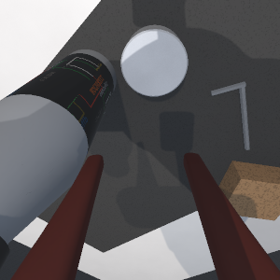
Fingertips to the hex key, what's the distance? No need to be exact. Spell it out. Fourteen centimetres
